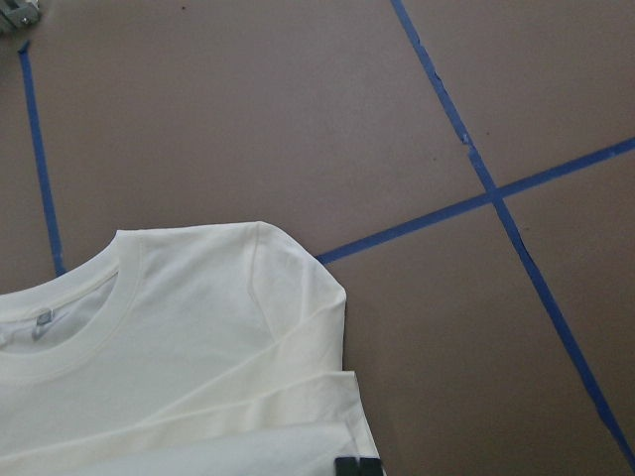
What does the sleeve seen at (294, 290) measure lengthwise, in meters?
My estimate is 0.100 m.
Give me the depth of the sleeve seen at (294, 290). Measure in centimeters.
Looks like 39.4 cm.
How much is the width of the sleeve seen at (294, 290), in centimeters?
Probably around 6.5 cm.
